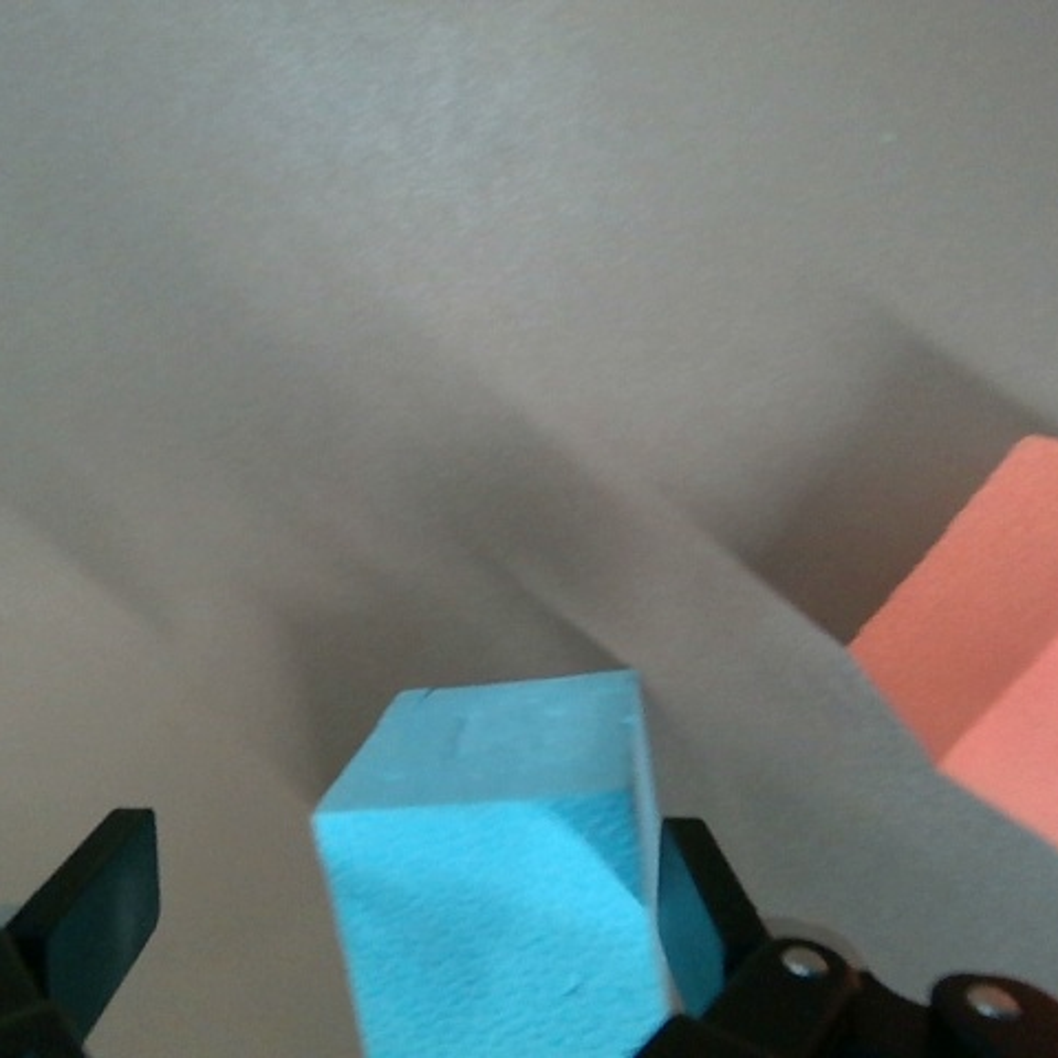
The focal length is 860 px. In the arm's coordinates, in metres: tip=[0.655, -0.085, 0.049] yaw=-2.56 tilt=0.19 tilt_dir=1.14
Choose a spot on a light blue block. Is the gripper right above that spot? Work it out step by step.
Light blue block: pixel (488, 827)
Going straight down, the gripper lands at: (409, 861)
Offset right in the picture ≈ 0.017 m
Offset up in the picture ≈ 0.014 m
Picture right, in the arm's axes = (cos(yaw), sin(yaw)) = (cos(-2.56), sin(-2.56)) = (-0.836, -0.549)
Picture up, in the arm's axes = (-sin(yaw), cos(yaw)) = (0.549, -0.836)
Move = offset right × picture right + offset up × picture up = 0.017 × (-0.836, -0.549) + 0.014 × (0.549, -0.836) = (-0.007, -0.021) m
New position = tip + move = (0.655, -0.085) + (-0.007, -0.021) = (0.648, -0.106) m
Distance to move = √((-0.007)² + (-0.021)²) = 0.022 m
Lined up (within 0.02 m)? 0.022 ≥ 0.02, so no
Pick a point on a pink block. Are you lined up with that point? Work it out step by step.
Pink block: pixel (1012, 651)
Going straight down, the gripper lands at: (409, 861)
Offset right in the picture ≈ 0.102 m
Offset up in the picture ≈ 0.046 m
Picture right, in the arm's axes = (cos(yaw), sin(yaw)) = (cos(-2.56), sin(-2.56)) = (-0.836, -0.549)
Picture up, in the arm's axes = (-sin(yaw), cos(yaw)) = (0.549, -0.836)
Move = offset right × picture right + offset up × picture up = 0.102 × (-0.836, -0.549) + 0.046 × (0.549, -0.836) = (-0.060, -0.094) m
New position = tip + move = (0.655, -0.085) + (-0.060, -0.094) = (0.595, -0.179) m
Distance to move = √((-0.060)² + (-0.094)²) = 0.112 m
Lined up (within 0.02 m)? 0.112 ≥ 0.02, so no
